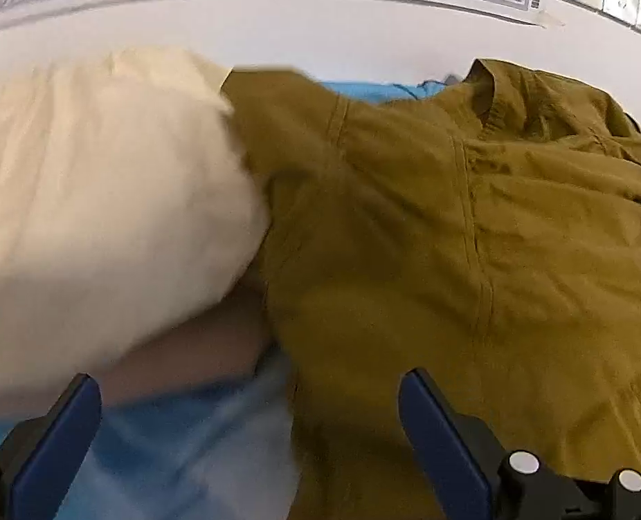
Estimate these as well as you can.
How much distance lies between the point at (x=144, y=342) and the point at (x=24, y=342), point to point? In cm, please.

Somewhere around 5.8 centimetres.

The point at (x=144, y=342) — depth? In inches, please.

7.3 inches, roughly.

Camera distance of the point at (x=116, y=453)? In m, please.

That's 0.166 metres.

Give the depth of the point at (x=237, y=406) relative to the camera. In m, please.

Looks like 0.195 metres.

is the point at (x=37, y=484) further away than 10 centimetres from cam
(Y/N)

N

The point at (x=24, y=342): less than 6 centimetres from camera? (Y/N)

N

